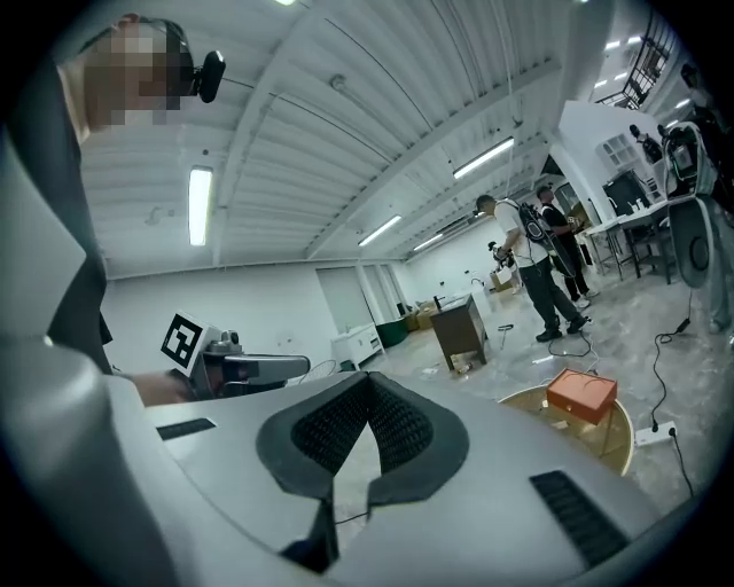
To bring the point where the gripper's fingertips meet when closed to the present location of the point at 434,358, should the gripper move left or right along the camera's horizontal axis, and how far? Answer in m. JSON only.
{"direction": "right", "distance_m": 1.103}

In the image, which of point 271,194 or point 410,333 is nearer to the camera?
point 271,194

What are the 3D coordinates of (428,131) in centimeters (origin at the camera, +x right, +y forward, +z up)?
(83.8, 181.8, 215.0)

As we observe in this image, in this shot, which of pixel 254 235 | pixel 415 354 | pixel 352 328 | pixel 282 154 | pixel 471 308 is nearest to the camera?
pixel 282 154

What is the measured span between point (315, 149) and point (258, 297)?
2.789m

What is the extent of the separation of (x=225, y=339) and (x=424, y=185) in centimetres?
392.6

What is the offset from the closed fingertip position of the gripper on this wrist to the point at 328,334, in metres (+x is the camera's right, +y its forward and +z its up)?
(-0.880, 3.795, -1.001)

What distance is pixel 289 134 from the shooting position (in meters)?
1.350

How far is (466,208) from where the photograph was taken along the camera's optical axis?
15.444 feet

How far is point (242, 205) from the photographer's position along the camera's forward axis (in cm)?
197.5

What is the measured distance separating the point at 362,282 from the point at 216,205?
422.5cm

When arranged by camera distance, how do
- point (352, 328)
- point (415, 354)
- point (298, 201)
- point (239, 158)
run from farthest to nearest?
point (352, 328) → point (415, 354) → point (298, 201) → point (239, 158)

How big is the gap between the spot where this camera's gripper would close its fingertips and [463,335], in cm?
214.6

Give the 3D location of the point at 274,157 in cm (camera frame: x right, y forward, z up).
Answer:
(-102.9, 153.7, 146.5)

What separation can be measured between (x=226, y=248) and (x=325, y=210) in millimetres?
1943

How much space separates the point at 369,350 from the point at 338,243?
279.7 cm

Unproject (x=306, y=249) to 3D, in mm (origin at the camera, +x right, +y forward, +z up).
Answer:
(-1418, 3930, 930)

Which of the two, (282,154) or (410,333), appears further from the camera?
(410,333)

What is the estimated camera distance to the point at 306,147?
1.587 metres

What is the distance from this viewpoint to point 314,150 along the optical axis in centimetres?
167.2

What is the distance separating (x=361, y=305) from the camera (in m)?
5.188

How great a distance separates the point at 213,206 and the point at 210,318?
1.925 meters

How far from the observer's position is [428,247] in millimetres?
5628

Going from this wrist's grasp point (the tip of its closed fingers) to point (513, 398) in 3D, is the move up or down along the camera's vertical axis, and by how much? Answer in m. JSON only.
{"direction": "down", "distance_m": 0.464}

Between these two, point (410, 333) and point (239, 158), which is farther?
point (410, 333)

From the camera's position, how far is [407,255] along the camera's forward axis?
5840mm

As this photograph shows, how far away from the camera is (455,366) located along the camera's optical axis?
1.961 metres
